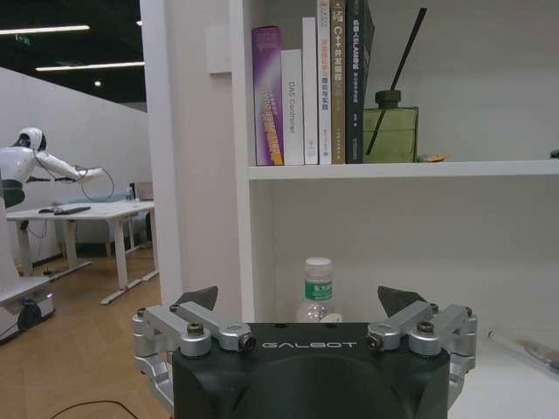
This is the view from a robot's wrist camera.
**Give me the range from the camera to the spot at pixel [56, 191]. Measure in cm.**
410 centimetres

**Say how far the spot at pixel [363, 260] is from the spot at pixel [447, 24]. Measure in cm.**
48 centimetres

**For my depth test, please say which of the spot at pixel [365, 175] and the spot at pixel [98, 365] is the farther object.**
the spot at pixel [98, 365]

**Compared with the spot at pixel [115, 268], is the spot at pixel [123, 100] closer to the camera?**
no

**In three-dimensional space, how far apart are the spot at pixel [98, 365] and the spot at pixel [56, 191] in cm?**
295 centimetres

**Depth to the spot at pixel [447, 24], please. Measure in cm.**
63 centimetres

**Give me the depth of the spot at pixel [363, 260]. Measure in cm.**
71 centimetres

